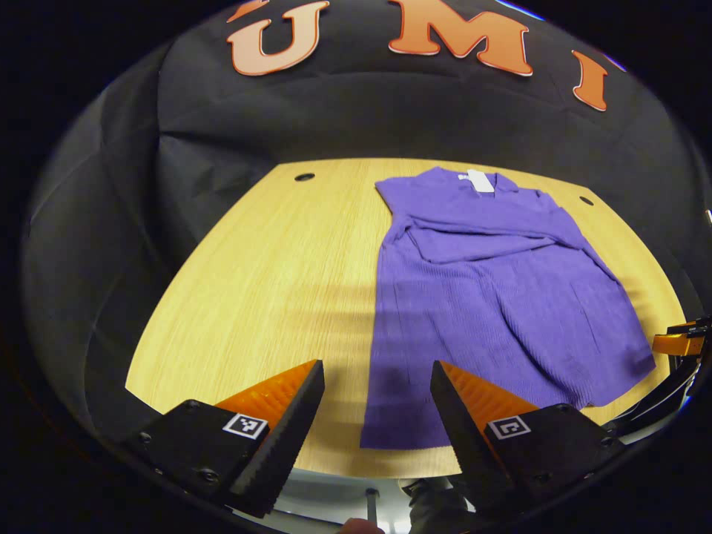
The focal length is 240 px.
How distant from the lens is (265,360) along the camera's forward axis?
0.234m

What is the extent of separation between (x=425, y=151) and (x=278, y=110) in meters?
0.472

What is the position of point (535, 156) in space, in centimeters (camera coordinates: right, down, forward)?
(56.9, -42.0, 52.5)

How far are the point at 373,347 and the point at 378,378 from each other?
0.129 ft

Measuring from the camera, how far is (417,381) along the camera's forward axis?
200mm

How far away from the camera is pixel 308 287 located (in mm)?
312

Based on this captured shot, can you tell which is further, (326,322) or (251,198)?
(251,198)

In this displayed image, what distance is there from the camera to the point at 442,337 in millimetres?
231

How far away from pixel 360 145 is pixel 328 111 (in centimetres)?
16.1

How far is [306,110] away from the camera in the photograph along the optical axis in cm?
53.7

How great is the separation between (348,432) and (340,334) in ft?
0.398

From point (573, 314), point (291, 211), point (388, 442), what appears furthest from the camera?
point (291, 211)

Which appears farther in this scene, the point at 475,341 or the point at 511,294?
the point at 511,294

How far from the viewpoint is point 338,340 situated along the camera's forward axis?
24.8 centimetres

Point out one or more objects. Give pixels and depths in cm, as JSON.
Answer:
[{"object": "purple knit sweater", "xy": [494, 297], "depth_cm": 26.0}, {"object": "tucked sleeves", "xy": [486, 237], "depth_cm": 34.5}, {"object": "wooden desk", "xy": [256, 297], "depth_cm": 30.7}]

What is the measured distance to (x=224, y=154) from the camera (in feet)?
2.186

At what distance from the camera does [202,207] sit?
754 mm

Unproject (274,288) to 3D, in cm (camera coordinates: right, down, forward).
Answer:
(-11.5, 3.4, 31.7)
